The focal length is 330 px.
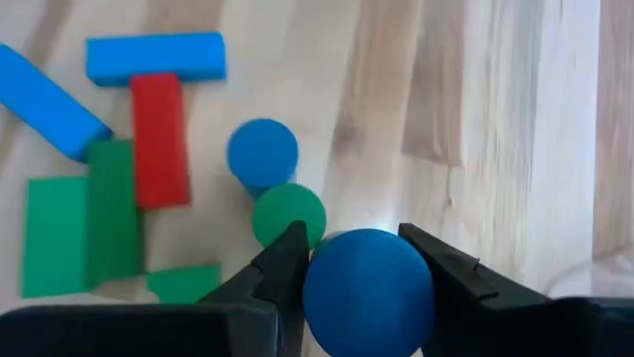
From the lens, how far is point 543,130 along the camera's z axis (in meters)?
0.210

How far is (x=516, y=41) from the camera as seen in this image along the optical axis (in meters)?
0.223

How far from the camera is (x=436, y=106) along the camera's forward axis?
21.0cm

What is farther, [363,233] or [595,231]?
[595,231]

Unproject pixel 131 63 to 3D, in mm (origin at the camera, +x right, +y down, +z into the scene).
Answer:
(-106, -66, 188)

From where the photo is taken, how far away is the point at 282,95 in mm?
205

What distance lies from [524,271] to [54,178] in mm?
270

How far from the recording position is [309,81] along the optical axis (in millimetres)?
208

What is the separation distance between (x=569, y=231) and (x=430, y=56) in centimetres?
14.3

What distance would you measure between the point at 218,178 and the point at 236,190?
1.3 centimetres

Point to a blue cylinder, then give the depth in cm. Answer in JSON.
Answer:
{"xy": [368, 293], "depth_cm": 7.1}

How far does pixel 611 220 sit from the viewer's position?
200 millimetres

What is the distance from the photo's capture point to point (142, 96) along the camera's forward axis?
0.604 feet

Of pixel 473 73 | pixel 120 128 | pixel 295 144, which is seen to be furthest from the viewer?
pixel 473 73

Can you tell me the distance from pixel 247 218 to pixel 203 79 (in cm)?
8.9

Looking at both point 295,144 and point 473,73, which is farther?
point 473,73

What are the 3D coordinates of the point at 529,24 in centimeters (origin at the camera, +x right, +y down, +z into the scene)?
(15.3, -11.0, 22.6)

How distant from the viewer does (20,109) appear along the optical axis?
17.9cm
